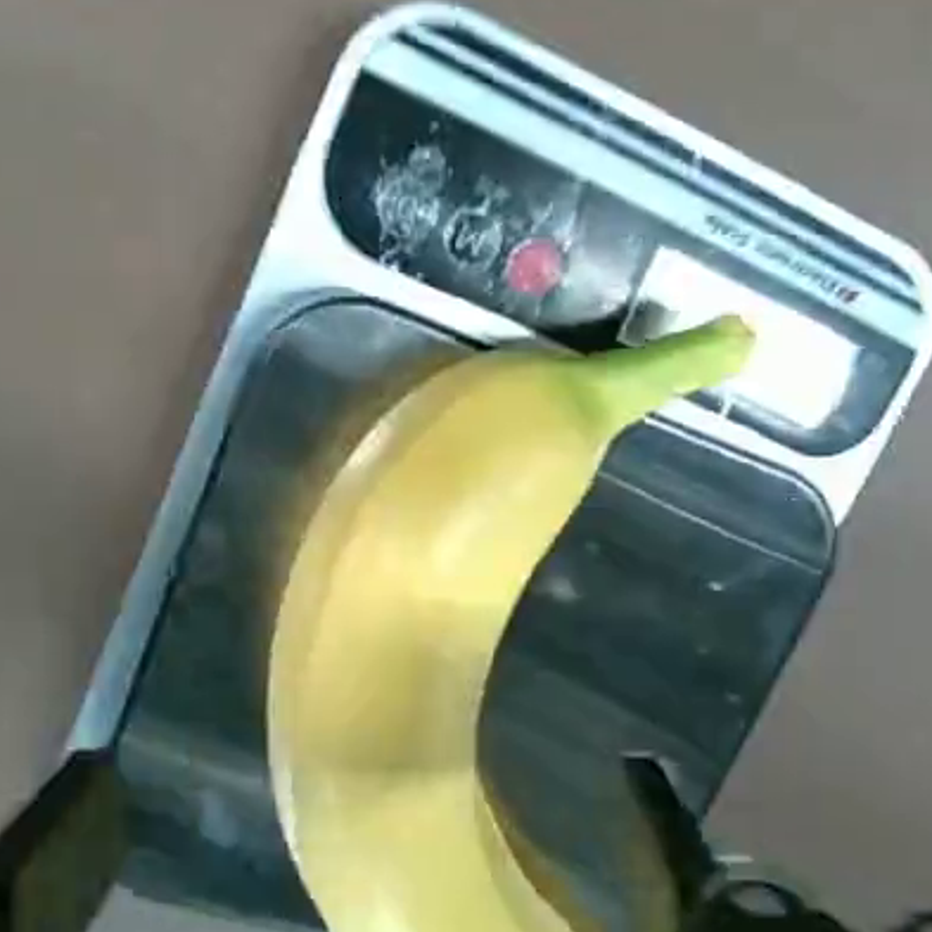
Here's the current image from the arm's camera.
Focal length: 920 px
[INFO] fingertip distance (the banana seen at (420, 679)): 0.8 inches
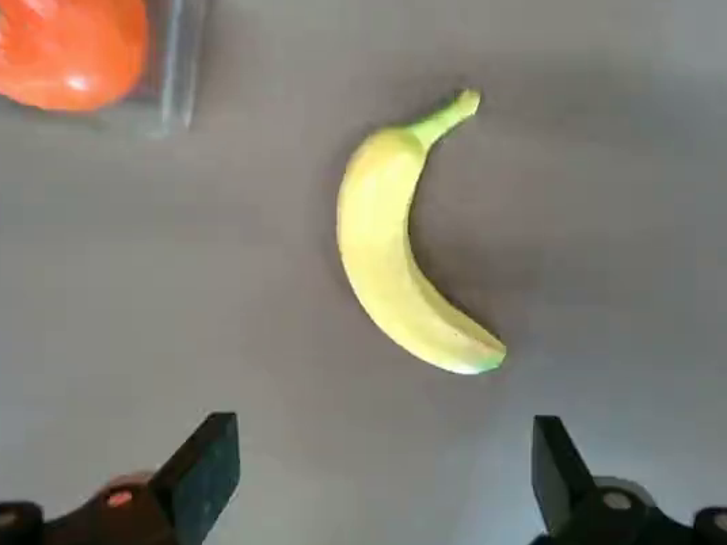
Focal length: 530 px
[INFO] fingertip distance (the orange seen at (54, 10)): 8.0 inches
